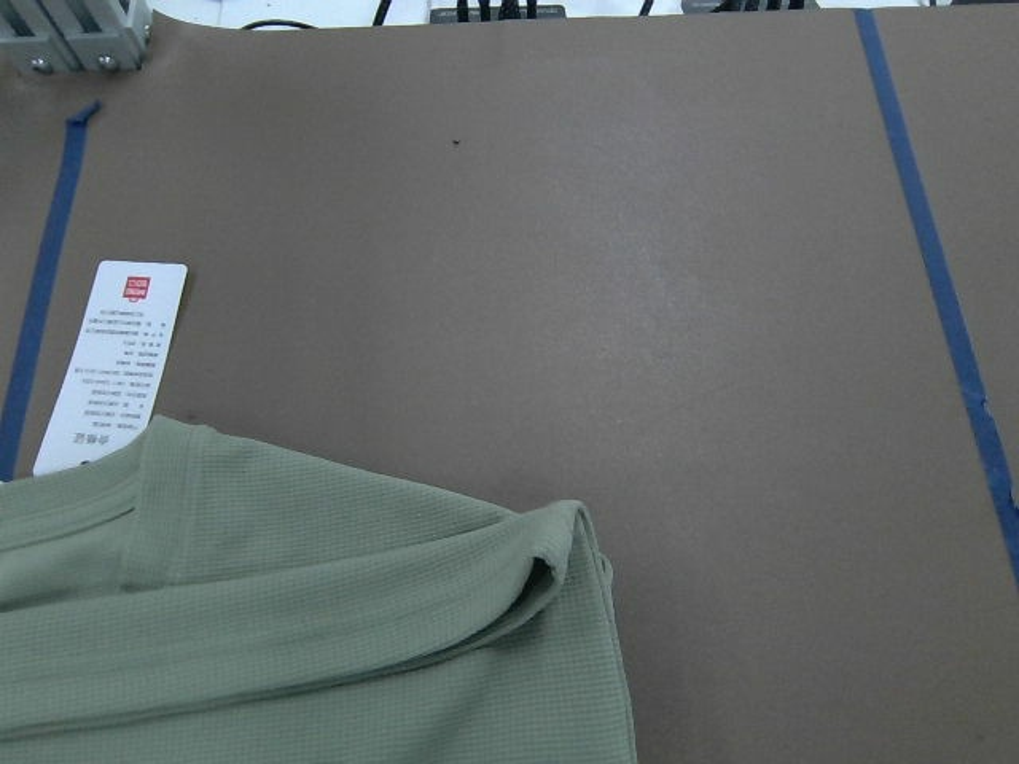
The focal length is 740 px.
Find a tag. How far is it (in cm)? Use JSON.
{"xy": [115, 373], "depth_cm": 31.0}
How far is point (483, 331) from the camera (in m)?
0.317
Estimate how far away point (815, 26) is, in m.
0.387
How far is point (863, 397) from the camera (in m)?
0.306
